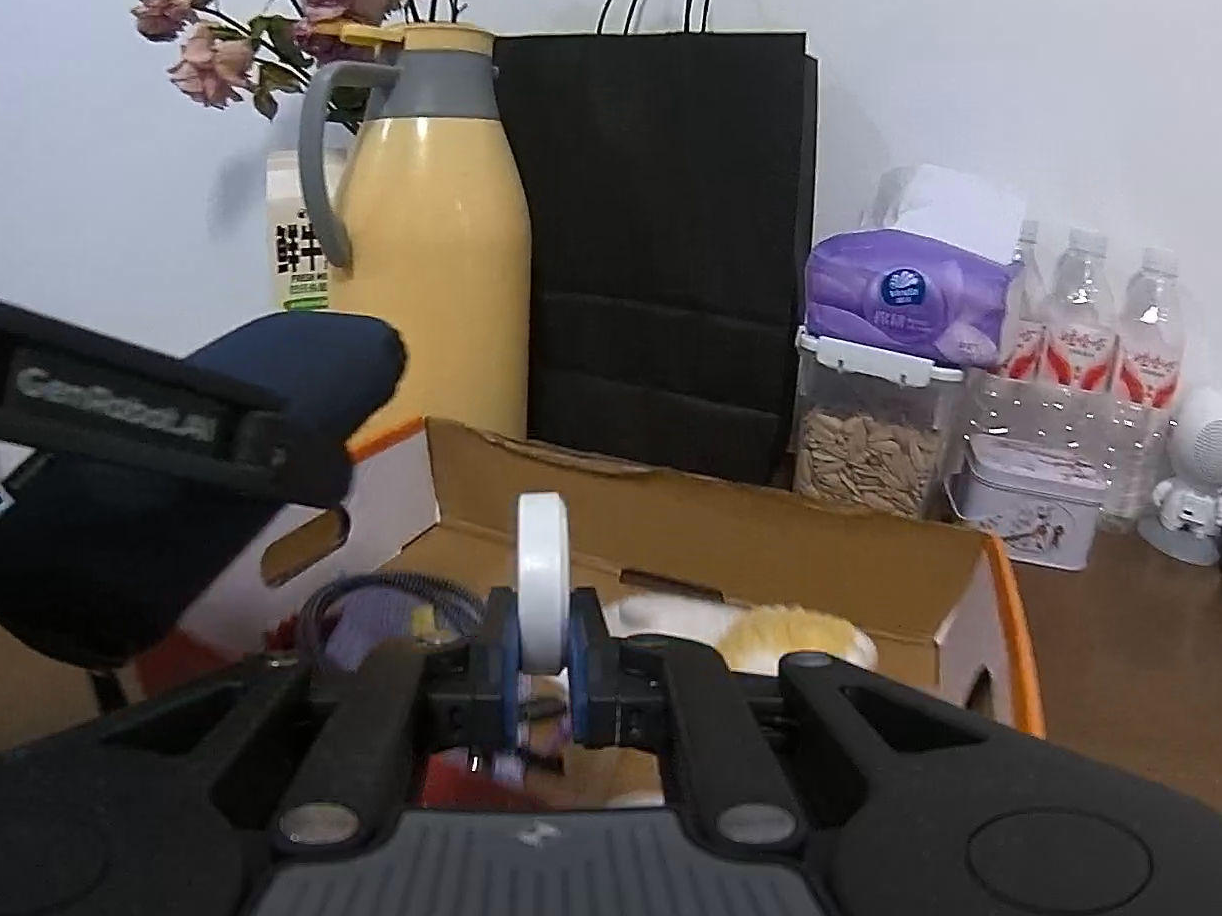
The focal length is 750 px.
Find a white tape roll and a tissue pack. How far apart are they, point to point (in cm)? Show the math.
White tape roll: at (541, 513), depth ≈ 12.7 cm
Tissue pack: at (886, 288), depth ≈ 42.4 cm
Difference in the image plane ≈ 23.9 cm
Depth difference = 42.4 - 12.7 = 29.7 cm
Distance = √(difference in the image plane² + depth difference²) = √(23.9² + 29.7²) = 38.1 cm
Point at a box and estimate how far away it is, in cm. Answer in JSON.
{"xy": [436, 491], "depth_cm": 45.4}
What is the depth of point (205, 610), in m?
0.295
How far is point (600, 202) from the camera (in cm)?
53.1
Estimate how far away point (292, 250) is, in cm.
57.1
